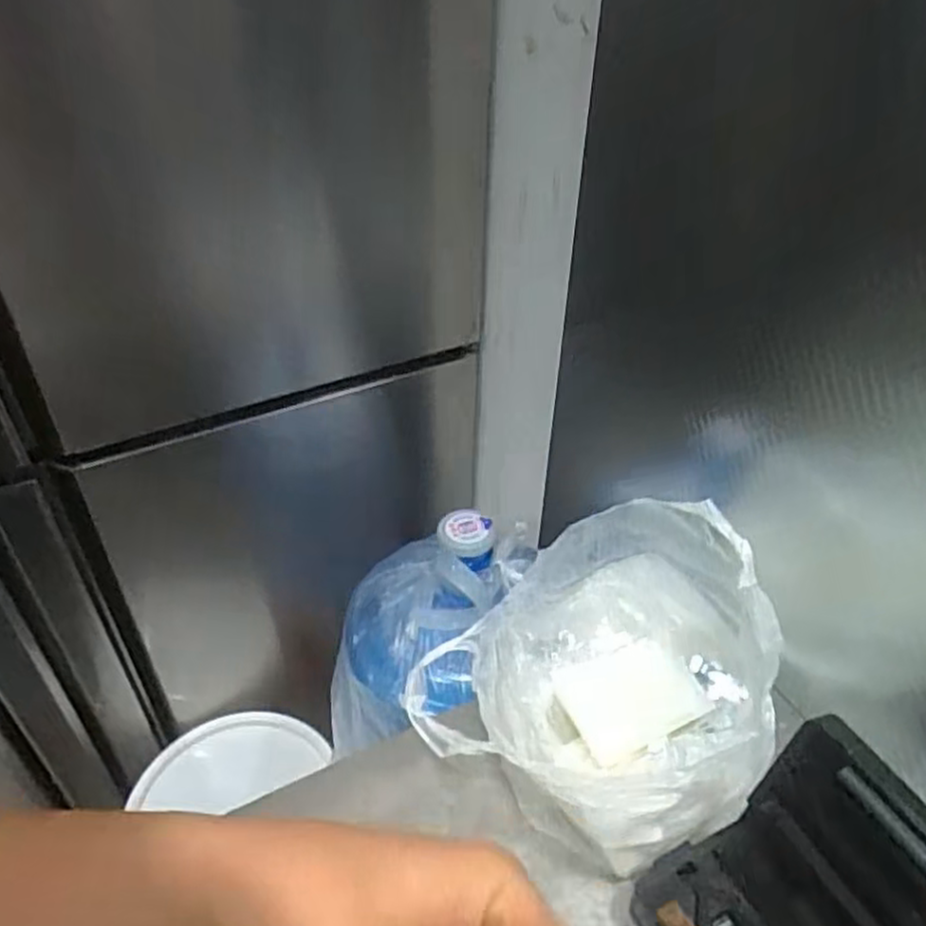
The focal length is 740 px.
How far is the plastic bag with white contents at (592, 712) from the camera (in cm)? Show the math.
Edge pixels: (437, 755), (716, 507)
Actual size ≈ 28.4 cm
Size in pixels = √((716 − 437)² + (755 − 507)²) = 373 px
Depth = focal length × actual size / size in pixels = 740 × 28.4 / 373 = 56.3 cm
